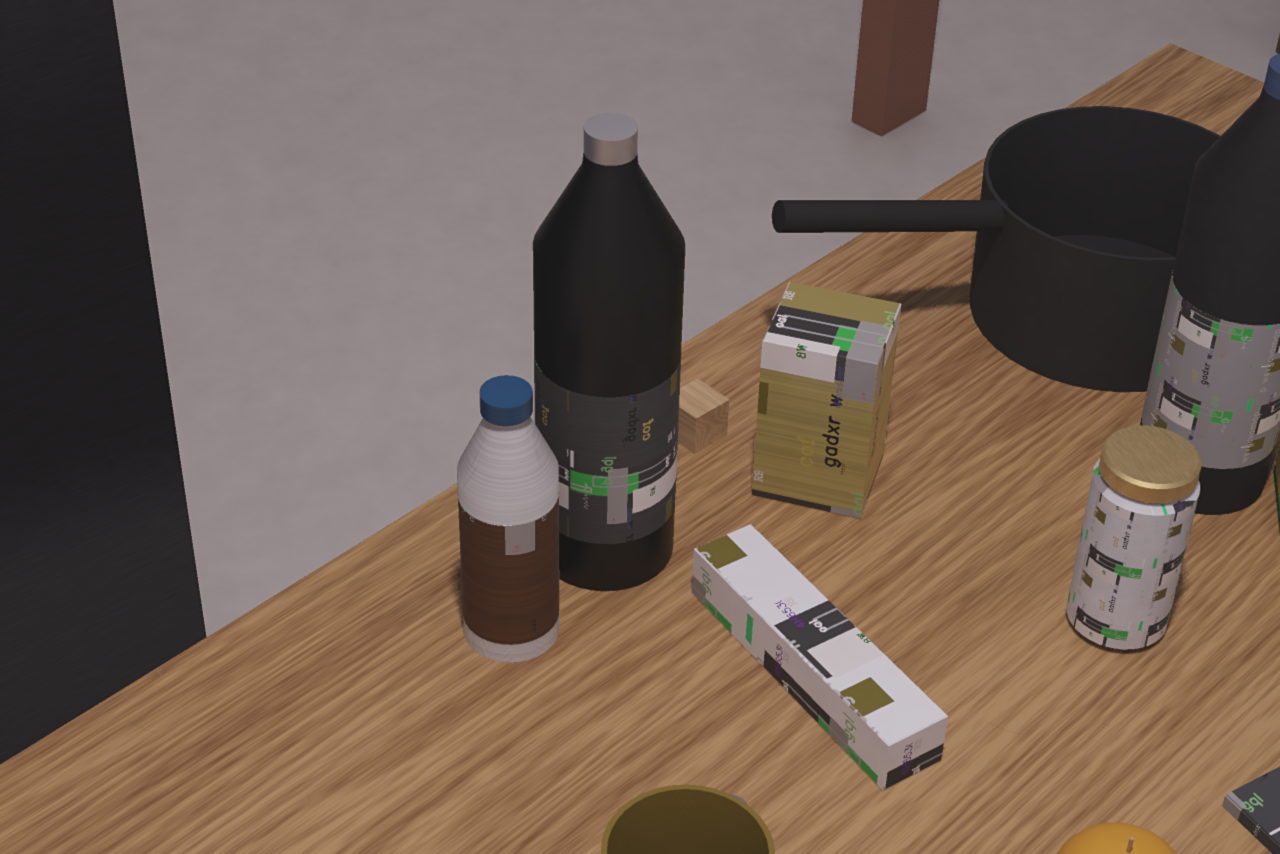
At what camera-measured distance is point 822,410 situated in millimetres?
1376

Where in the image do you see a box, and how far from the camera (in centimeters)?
(824, 398), 137.0 centimeters

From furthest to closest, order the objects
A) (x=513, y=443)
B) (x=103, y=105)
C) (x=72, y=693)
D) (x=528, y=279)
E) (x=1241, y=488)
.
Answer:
(x=528, y=279)
(x=72, y=693)
(x=103, y=105)
(x=1241, y=488)
(x=513, y=443)

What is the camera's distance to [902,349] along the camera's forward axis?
156.6 cm

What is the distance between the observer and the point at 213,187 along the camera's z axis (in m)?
3.101

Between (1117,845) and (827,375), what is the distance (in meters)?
0.364

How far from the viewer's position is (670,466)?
1.332 m

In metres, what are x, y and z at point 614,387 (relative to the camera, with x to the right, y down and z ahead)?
(-0.015, -0.023, 1.262)

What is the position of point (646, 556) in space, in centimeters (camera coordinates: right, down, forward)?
(0.4, 8.1, 135.7)

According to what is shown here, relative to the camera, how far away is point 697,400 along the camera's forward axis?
1465 mm

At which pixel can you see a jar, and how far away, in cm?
(1134, 537), 126.9 cm

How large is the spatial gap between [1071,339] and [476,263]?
5.101 ft

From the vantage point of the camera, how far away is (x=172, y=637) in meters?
2.266

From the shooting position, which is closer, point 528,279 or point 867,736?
point 867,736

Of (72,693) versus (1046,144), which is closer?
(1046,144)

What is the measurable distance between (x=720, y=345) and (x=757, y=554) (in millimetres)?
267

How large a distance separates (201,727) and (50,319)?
78.8cm

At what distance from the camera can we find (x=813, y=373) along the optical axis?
136.1cm

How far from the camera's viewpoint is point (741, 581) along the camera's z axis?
4.323 feet
